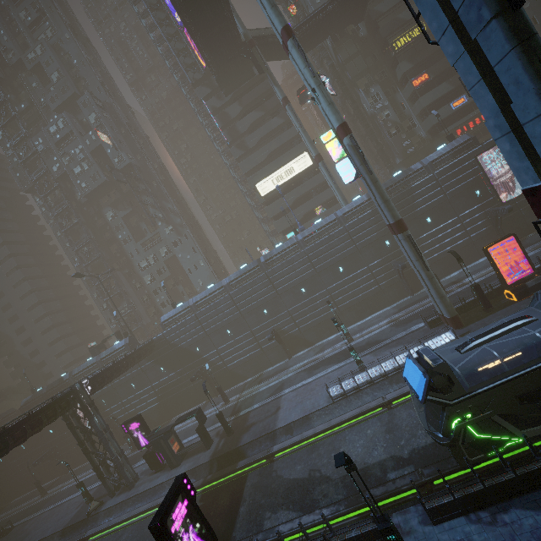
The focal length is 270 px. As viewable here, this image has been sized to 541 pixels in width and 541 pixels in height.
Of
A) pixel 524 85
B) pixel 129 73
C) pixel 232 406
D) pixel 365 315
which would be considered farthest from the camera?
pixel 129 73

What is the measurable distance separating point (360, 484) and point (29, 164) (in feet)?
252

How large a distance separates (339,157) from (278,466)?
24915mm

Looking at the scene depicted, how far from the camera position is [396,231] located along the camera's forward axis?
73.5 feet

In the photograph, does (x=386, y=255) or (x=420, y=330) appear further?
(x=386, y=255)

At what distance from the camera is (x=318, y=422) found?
22.0 meters

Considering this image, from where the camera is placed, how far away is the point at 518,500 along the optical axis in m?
10.1

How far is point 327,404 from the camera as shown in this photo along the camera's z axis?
22.4 meters

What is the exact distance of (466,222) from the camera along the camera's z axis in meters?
32.7

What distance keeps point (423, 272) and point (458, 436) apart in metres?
13.3

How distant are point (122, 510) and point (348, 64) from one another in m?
64.0

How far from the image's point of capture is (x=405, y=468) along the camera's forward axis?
14.8 metres

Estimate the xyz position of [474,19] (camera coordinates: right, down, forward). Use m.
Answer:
(5.37, -6.61, 7.11)

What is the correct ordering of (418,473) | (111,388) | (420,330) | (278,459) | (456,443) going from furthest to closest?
(111,388), (420,330), (278,459), (418,473), (456,443)

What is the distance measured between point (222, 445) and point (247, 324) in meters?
15.4

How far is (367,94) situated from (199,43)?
85.1ft

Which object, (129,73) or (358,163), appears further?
(129,73)

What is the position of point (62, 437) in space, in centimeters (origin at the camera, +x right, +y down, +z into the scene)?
(-3409, 2731, 4425)

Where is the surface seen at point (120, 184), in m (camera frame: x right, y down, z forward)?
(-29.90, -17.10, 53.91)

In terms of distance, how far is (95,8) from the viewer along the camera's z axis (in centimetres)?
7556

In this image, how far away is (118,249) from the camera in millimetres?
55312

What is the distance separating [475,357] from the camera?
1299 centimetres

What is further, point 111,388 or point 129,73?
point 129,73
